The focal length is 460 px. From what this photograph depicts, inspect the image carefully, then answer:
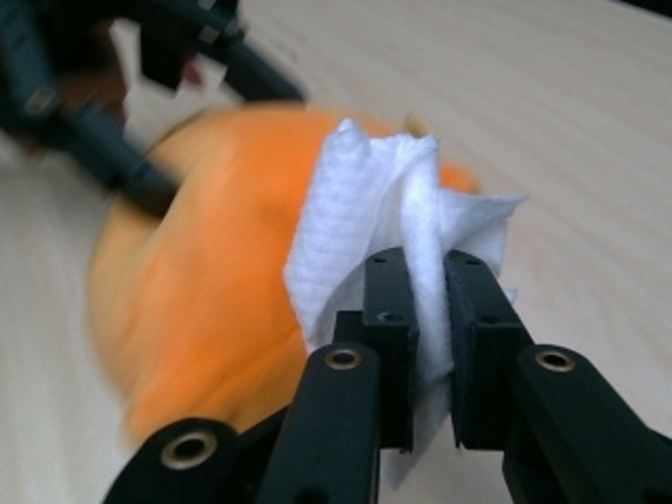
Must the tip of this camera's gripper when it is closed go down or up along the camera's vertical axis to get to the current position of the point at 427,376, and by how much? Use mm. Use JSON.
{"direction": "down", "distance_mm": 17}

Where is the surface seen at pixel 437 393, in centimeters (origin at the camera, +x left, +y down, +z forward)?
(-1.9, 2.7, 8.4)

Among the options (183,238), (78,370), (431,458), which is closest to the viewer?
(183,238)

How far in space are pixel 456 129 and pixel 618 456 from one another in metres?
0.286

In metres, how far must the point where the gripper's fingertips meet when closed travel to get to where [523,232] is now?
0.153

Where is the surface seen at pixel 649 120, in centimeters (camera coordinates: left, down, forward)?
(-22.2, -9.3, 30.3)

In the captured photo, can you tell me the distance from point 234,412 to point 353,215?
4.9 cm

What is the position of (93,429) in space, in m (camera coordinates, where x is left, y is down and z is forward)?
(0.092, 0.068, 0.183)

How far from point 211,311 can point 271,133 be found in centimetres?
5.7

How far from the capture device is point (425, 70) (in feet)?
1.201

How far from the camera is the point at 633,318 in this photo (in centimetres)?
19.7

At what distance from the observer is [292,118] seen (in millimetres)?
146

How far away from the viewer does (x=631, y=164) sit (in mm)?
271

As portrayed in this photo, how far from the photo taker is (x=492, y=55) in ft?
1.248

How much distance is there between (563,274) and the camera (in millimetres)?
217

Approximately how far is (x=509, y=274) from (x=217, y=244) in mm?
152

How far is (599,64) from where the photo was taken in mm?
363

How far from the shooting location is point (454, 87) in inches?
13.64

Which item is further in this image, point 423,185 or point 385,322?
point 423,185

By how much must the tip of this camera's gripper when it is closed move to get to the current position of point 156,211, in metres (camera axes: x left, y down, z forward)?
(0.072, -0.019, 0.030)

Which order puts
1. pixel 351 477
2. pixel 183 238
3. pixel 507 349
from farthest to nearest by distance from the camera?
1. pixel 183 238
2. pixel 507 349
3. pixel 351 477

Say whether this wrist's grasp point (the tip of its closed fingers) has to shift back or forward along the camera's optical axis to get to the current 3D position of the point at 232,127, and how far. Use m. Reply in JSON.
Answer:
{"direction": "forward", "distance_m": 0.030}

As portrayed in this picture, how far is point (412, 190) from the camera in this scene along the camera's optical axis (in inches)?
4.14

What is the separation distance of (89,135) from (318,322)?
99 mm

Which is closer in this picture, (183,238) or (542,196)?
(183,238)

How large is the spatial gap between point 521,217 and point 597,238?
40mm

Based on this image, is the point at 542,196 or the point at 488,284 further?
the point at 542,196
